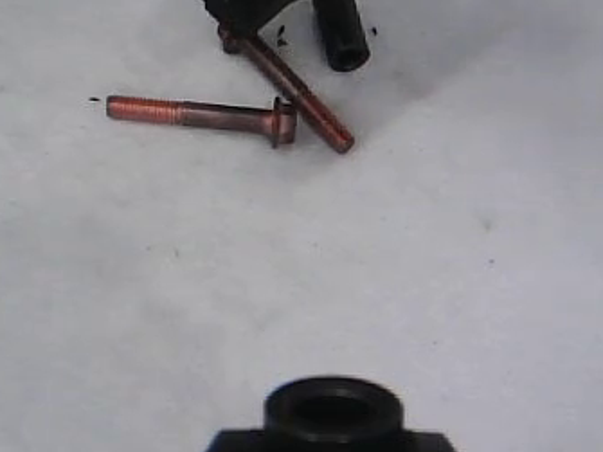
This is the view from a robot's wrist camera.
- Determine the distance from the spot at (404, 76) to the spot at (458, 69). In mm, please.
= 25
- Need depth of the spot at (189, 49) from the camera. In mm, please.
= 374
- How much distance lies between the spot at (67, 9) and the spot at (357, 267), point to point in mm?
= 163
